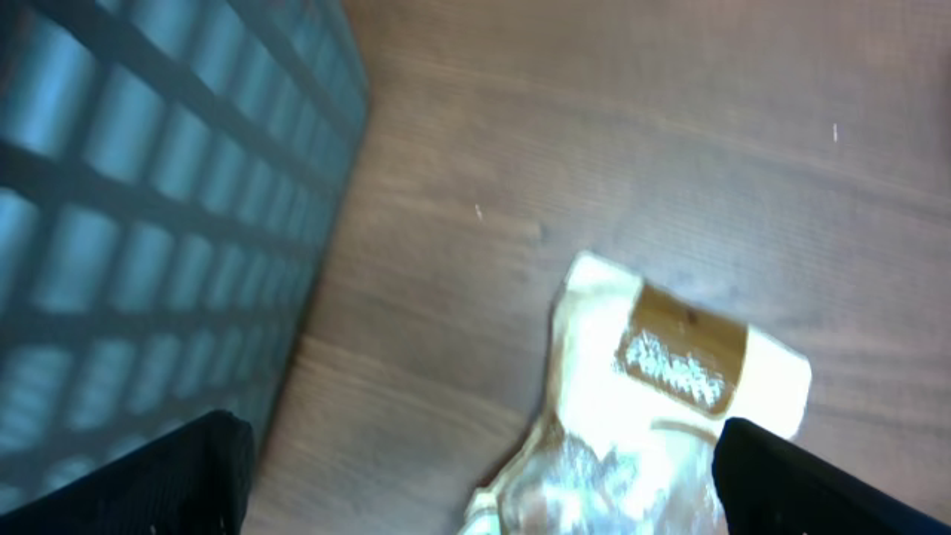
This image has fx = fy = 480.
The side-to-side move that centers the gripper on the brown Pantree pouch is 109 mm right.
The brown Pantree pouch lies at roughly 281 mm from the camera.
